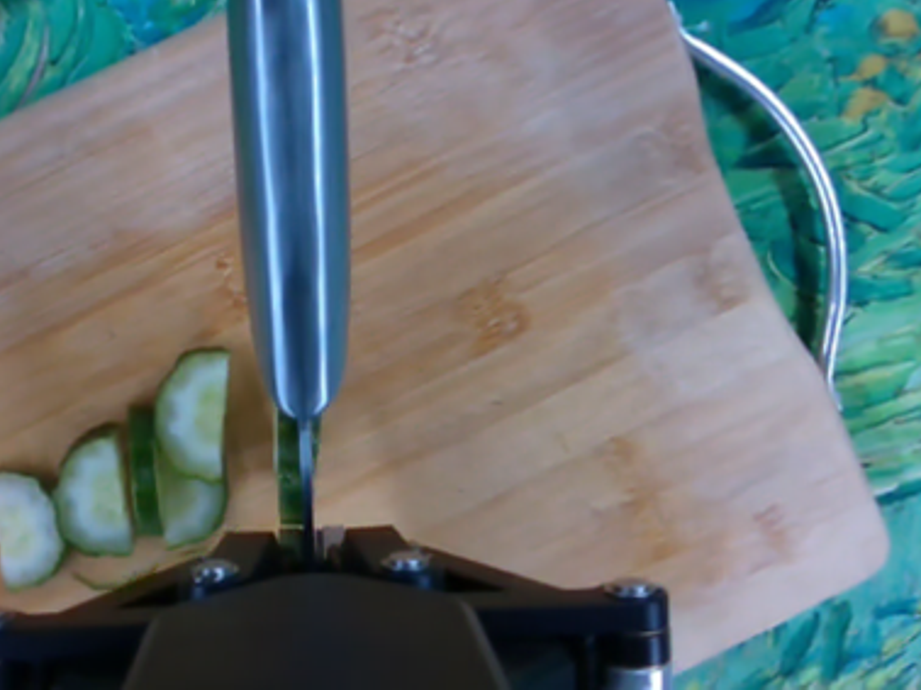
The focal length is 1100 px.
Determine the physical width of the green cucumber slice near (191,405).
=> 0.019 m.
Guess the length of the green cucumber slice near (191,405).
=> 0.034 m.
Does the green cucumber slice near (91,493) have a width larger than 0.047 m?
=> No.
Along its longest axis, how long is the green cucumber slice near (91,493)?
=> 0.033 m.
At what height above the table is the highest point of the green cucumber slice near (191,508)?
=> 0.024 m.
